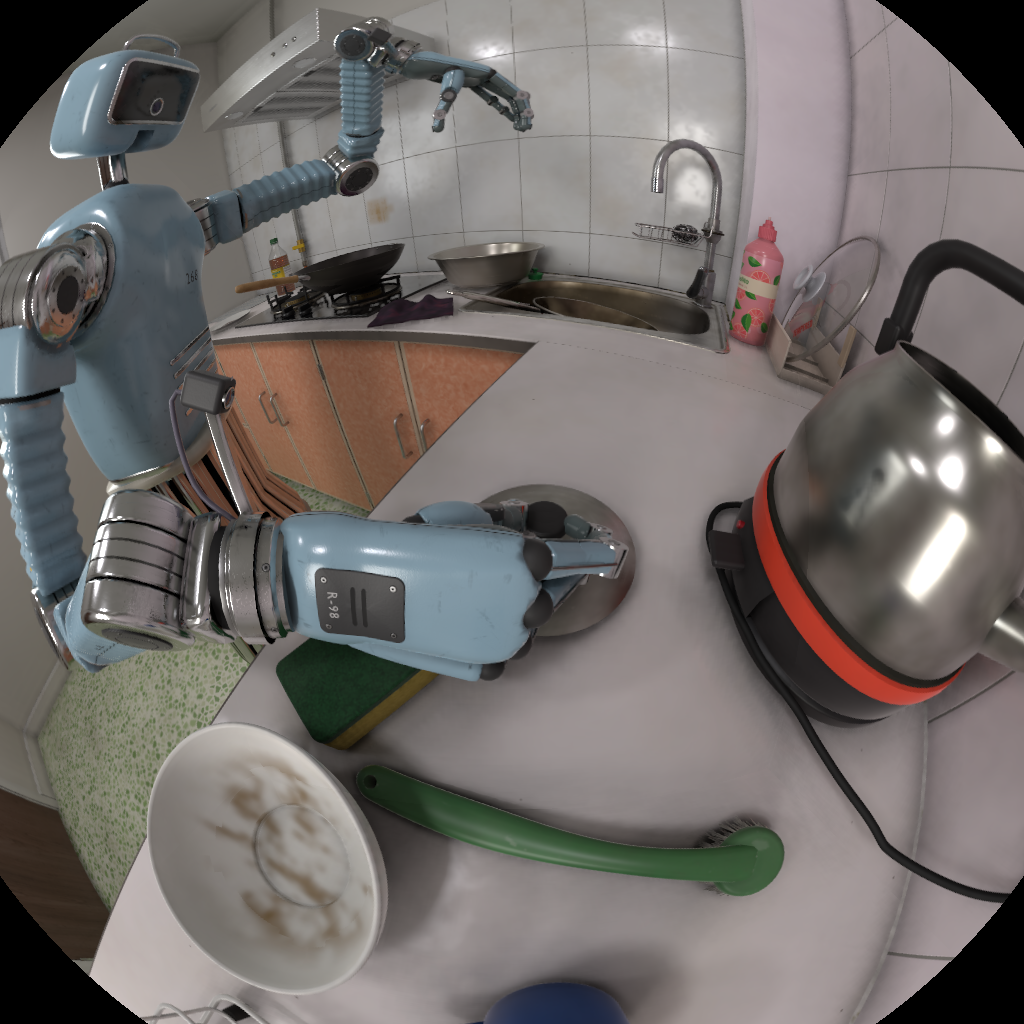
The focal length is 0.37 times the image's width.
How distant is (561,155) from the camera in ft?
2.270

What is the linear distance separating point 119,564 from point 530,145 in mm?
1210

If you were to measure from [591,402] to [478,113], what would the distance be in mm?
1046

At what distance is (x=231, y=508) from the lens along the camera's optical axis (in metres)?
0.445

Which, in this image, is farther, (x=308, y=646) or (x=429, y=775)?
(x=308, y=646)

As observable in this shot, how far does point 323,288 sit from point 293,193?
37.3 centimetres

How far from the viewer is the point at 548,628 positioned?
23.3 cm

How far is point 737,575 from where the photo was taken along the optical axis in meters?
0.227

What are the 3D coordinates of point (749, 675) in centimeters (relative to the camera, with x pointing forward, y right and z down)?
(20.8, 16.3, 11.2)

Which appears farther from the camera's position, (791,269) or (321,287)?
(321,287)

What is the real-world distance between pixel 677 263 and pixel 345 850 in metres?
1.214

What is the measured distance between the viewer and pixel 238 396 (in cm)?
120.8

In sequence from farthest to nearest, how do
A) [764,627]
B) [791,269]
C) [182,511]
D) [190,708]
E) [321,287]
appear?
[190,708], [321,287], [791,269], [764,627], [182,511]

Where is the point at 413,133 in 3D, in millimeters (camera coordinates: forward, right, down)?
(735, -310, -1192)

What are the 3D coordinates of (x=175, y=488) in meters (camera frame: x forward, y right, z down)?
(0.387, -0.477, -0.033)

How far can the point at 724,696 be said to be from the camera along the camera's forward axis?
0.660 feet

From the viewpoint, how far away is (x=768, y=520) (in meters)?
0.202

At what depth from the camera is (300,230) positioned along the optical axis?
3.698 feet

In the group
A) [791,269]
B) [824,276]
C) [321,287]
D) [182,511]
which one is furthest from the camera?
[321,287]

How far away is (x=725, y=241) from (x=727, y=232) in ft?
0.088

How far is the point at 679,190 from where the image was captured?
25.57 inches

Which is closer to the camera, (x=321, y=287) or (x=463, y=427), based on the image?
(x=463, y=427)

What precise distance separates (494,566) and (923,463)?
0.203 meters
